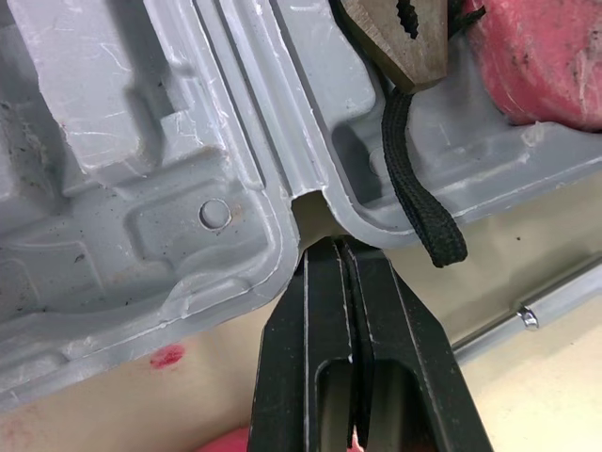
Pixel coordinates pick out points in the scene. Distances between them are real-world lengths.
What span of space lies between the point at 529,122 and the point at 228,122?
0.238 feet

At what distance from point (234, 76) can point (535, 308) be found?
0.104m

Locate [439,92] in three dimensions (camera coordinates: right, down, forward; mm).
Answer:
(37, -36, 99)

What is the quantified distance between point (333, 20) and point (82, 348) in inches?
3.67

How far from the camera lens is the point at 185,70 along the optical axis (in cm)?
8.3

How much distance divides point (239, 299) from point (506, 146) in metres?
0.074

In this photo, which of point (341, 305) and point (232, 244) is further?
point (232, 244)

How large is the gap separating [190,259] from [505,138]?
0.288 ft

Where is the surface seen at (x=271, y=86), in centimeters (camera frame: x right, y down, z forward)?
(-0.7, -3.1, 8.2)

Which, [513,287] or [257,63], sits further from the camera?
[513,287]

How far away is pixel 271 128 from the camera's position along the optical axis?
0.082 meters

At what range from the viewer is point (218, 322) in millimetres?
81

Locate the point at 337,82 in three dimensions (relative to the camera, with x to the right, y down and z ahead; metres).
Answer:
(0.008, -0.033, 0.085)

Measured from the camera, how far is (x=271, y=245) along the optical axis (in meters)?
0.081

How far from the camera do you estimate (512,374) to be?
106 mm

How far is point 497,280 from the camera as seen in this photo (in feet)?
0.353

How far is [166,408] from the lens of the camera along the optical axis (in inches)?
4.31

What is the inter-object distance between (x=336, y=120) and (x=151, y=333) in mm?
63

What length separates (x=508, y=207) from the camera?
0.085 meters

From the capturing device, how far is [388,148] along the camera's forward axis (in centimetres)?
9.0
